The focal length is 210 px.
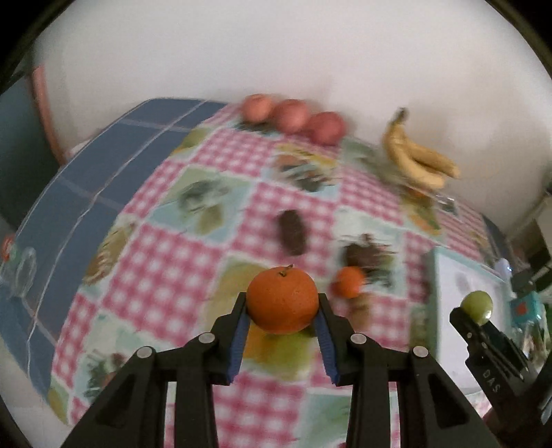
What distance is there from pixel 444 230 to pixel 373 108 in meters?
0.30

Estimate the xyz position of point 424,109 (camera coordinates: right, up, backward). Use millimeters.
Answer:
(327, 301, -326)

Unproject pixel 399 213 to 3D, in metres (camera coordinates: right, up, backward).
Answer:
(0.205, 0.049, -0.320)

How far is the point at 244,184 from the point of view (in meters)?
0.29

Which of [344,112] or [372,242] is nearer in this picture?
[372,242]

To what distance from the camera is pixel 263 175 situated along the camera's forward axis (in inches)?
12.10

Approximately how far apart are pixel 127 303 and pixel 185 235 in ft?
0.35

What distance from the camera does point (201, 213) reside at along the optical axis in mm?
257

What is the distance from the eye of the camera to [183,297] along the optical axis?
0.653 feet

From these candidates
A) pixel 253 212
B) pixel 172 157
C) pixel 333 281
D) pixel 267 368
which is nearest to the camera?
pixel 267 368

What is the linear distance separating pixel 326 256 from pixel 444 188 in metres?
0.46

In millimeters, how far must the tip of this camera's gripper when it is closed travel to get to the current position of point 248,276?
101

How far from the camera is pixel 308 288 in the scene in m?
0.10

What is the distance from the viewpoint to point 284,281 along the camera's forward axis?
99 millimetres

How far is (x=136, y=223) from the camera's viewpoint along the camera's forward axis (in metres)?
0.23

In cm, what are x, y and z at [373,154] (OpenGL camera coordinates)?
(21.6, 20.2, -42.3)

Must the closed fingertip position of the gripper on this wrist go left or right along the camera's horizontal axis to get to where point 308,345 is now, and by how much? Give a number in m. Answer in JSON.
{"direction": "right", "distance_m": 0.030}

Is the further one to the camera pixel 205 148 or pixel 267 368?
pixel 205 148

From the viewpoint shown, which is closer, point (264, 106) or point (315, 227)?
point (315, 227)

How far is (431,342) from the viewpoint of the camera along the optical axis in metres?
0.20

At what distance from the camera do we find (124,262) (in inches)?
7.91

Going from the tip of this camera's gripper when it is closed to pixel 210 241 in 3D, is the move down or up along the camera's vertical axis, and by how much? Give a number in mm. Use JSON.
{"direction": "up", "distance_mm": 36}

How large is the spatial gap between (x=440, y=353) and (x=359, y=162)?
37.6 cm

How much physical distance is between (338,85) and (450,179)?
385 mm

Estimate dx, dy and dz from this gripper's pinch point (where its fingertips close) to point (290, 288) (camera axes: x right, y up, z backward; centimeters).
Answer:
(0.5, 1.3, 3.5)

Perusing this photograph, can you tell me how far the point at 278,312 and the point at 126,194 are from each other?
0.970 ft

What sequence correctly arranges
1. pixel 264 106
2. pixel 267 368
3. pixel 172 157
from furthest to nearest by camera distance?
pixel 264 106, pixel 172 157, pixel 267 368
